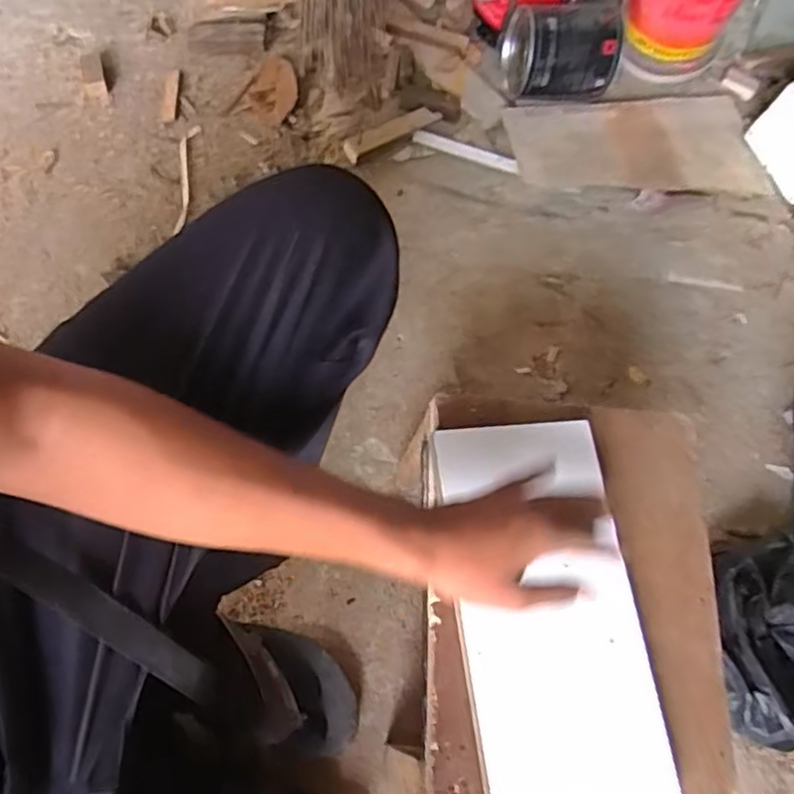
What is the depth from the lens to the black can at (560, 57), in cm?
88.2
